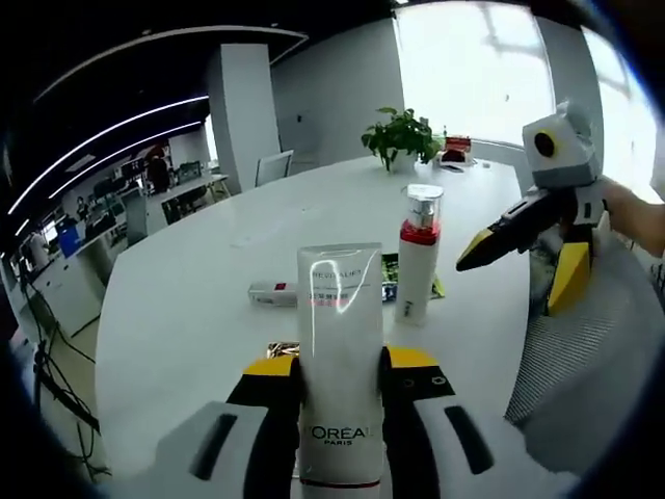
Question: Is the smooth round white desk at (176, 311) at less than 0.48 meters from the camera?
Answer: Yes

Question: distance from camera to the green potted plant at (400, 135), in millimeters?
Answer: ~880 millimeters

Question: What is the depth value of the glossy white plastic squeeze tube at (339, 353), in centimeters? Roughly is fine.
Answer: ~10 centimeters

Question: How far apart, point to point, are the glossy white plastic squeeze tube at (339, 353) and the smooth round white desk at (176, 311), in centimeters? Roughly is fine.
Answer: ~37 centimeters

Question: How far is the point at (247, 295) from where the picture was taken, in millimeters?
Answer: ~340 millimeters

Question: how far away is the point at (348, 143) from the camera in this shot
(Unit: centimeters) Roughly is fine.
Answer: ~275 centimeters

